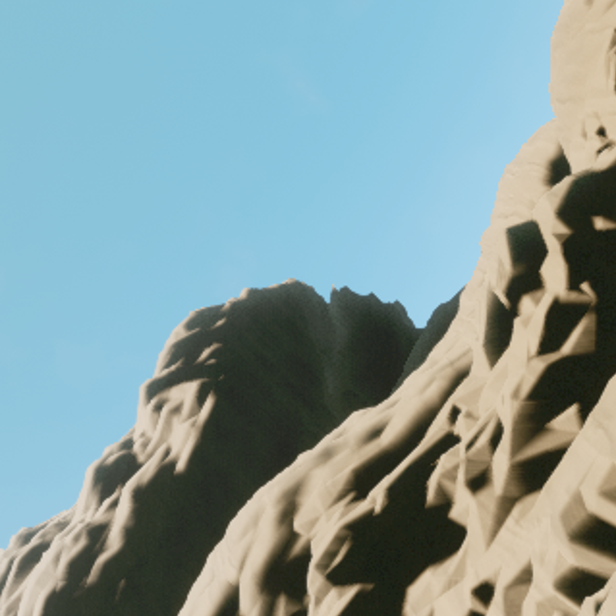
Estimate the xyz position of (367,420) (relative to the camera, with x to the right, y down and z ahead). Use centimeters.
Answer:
(247, 412, 2493)

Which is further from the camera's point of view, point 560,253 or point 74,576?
point 74,576

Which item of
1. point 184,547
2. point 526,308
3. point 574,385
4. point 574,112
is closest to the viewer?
point 574,385

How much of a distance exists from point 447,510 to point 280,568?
724 cm

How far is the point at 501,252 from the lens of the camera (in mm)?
18243

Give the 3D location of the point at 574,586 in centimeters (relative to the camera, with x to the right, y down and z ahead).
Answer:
(530, 533, 1268)

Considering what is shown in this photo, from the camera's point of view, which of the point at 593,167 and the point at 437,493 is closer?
the point at 593,167

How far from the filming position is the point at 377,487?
19833mm

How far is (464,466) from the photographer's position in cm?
1758

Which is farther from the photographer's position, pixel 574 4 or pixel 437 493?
pixel 574 4

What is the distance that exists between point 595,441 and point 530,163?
71.0 feet

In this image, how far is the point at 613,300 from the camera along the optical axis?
16019 mm

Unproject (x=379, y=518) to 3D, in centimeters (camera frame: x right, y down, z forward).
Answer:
(226, 604, 1955)

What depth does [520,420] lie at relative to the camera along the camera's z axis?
53.9 ft

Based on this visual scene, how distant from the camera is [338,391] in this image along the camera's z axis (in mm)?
61520

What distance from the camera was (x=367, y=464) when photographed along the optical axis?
2180cm

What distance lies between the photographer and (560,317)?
16701 millimetres

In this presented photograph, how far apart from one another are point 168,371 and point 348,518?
35911mm

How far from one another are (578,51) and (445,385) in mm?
12836

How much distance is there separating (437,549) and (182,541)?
88.3ft

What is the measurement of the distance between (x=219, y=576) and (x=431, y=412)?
10568mm

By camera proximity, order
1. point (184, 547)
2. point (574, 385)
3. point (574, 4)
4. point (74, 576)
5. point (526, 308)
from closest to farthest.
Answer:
point (574, 385), point (526, 308), point (574, 4), point (184, 547), point (74, 576)

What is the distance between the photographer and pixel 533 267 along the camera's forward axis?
17.7m
